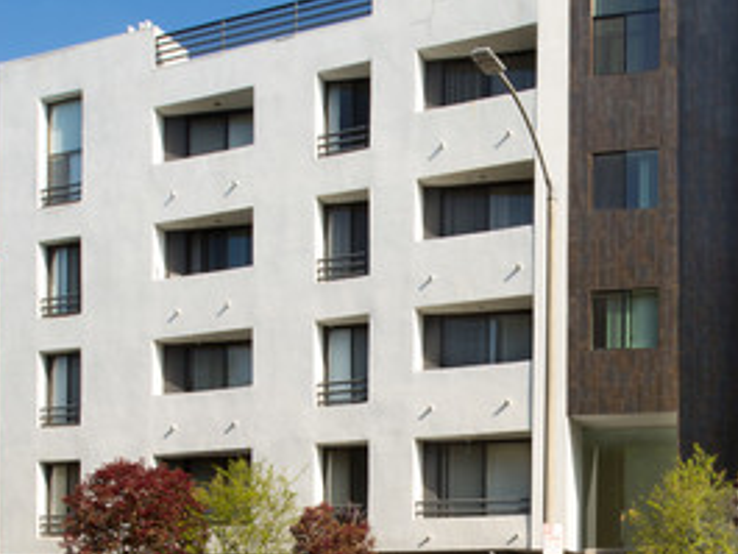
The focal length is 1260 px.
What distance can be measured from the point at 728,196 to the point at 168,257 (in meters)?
15.6

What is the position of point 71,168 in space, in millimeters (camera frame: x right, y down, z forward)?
(-7972, -3012, 36051)

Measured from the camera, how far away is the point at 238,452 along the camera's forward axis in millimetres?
31996

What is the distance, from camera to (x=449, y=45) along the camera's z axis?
2919cm

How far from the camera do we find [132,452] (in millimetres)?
33381

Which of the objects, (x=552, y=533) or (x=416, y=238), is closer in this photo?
(x=552, y=533)

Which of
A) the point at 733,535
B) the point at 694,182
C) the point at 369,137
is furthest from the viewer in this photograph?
the point at 369,137

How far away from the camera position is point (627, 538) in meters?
25.5

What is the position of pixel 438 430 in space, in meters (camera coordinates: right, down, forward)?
(1.59, 3.40, 28.44)

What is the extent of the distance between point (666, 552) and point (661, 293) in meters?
5.97

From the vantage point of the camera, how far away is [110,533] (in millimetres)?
26875

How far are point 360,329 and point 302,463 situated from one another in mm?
3361

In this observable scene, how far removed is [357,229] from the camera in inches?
1222

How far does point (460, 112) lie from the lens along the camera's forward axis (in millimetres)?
28566

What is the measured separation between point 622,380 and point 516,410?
2.53 meters

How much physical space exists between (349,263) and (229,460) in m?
5.89

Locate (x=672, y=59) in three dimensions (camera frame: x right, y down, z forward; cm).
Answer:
(642, -462, 2602)

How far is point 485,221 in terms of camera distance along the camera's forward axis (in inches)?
1159

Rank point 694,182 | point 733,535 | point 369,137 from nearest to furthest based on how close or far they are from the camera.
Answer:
1. point 733,535
2. point 694,182
3. point 369,137

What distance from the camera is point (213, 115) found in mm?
34680

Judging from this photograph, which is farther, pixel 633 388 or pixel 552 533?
pixel 633 388

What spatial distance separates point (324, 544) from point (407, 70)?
11.0 meters

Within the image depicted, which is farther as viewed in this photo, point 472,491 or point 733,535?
point 472,491
